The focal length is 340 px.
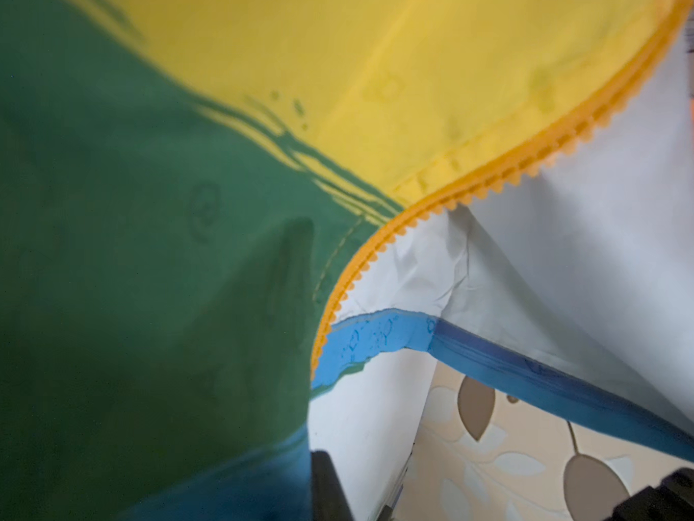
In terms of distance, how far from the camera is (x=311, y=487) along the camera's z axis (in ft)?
0.249

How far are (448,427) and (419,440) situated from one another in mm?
58

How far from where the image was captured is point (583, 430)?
0.575 meters

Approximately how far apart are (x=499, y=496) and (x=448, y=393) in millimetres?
165

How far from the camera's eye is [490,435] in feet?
2.003

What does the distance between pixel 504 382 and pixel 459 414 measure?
0.465 meters

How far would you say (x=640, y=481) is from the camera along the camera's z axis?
1.784 feet

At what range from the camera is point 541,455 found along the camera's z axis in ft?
1.916

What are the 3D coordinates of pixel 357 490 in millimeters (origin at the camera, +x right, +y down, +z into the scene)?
(5, 140, 218)

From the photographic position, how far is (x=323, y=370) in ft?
0.342

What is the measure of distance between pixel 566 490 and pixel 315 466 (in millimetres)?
660

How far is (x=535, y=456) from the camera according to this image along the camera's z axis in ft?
1.926

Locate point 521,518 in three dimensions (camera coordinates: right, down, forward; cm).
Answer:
(27.4, 38.8, 57.6)

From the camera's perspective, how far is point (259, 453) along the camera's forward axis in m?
0.082

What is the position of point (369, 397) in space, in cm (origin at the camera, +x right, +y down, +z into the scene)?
(1.0, 6.7, 17.9)

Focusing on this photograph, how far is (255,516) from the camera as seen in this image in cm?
6.3
